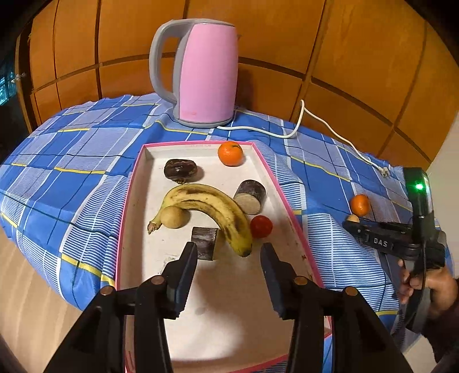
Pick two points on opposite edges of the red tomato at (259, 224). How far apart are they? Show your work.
True size ≈ 2.6 cm
Edge pixels: (257, 215), (264, 237)
Apparent size = √((264 − 257)² + (237 − 215)²) = 23 px
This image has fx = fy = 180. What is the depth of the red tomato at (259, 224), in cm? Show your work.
Depth = focal length × true size ÷ apparent size = 180 × 2.6 ÷ 23 = 20.3 cm
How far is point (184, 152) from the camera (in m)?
0.27
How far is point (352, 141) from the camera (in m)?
0.48
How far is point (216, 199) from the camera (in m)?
0.20
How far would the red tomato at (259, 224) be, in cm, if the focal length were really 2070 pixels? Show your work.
Depth = focal length × true size ÷ apparent size = 2070 × 2.6 ÷ 23 = 234.0 cm
